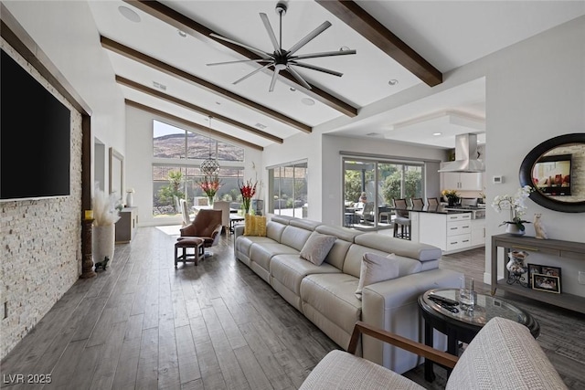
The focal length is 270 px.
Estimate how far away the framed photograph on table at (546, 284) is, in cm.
307.0
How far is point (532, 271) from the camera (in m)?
3.182
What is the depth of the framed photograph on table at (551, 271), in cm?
308.8
